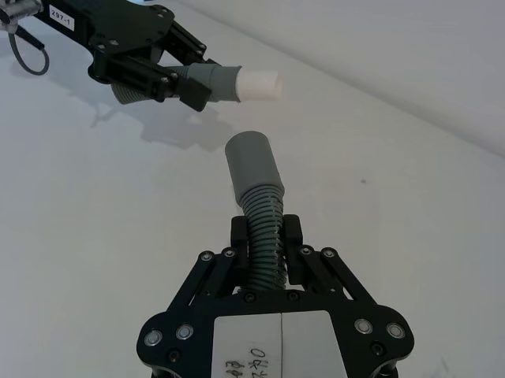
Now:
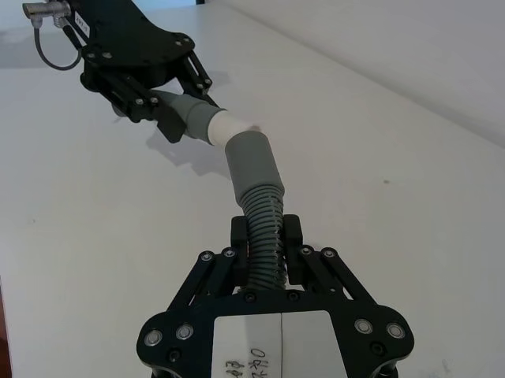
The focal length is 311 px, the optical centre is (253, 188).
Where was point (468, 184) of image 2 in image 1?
[438, 179]
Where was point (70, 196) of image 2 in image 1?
[20, 223]
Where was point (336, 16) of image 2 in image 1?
[296, 13]
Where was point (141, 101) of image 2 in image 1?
moved
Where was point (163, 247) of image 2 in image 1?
[139, 274]
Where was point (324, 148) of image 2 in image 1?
[298, 150]
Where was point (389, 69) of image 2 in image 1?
[351, 66]
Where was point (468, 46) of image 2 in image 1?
[426, 43]
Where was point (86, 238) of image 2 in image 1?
[46, 272]
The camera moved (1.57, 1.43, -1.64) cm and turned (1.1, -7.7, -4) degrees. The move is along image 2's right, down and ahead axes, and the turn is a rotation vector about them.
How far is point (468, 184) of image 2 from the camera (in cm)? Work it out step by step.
Match in image 1: (438, 179)
Lens distortion: small
With the camera's turn undone = (438, 179) rotated by (-1.1, 7.7, 4) degrees = (500, 200)
Disparity in x = 500 - 468 = 32 px
Pixels from centre = 500 - 253 = 247 px
Depth = (focal length * move right - pixels from centre * move ahead) / disparity = (311 * 1.57 - 247 * (-1.64)) / 32 = (488.27 - (-405.08)) / 32 = 893.35 / 32 = 27.9 cm
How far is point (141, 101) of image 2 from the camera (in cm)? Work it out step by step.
Match in image 1: it moved, so can't triangulate
Depth ~ 19.8 cm
